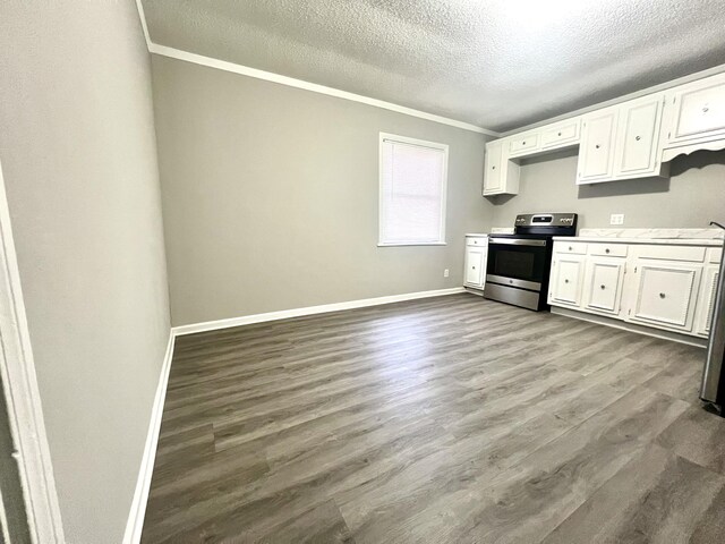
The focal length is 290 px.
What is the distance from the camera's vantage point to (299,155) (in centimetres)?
314

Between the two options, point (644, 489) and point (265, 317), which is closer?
point (644, 489)

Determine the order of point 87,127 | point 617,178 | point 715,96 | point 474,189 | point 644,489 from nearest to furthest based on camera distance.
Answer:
point 87,127
point 644,489
point 715,96
point 617,178
point 474,189

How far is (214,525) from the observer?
0.97 meters

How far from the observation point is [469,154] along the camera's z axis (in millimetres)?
4441

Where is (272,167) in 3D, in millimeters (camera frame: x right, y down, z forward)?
(-950, -1106, 3016)

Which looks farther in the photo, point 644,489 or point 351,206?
point 351,206

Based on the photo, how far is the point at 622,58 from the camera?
2562mm

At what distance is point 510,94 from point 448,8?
1719 mm

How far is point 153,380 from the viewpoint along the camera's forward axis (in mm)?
1491

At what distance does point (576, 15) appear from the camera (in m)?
2.07

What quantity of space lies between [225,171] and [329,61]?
4.74 ft

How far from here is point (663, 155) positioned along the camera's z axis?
2.77m

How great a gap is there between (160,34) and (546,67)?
343cm

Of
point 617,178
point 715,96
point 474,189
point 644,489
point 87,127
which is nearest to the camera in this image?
point 87,127

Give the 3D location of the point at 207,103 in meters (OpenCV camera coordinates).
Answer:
(-1.45, -1.58, 2.68)

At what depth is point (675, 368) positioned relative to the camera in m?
2.13

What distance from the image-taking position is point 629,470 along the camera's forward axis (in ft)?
4.01

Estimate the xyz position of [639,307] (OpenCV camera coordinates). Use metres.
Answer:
(2.74, 0.35, 2.83)

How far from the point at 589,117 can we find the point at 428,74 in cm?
198

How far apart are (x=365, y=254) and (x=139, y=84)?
8.46 ft

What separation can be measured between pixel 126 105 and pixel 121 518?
1.61m
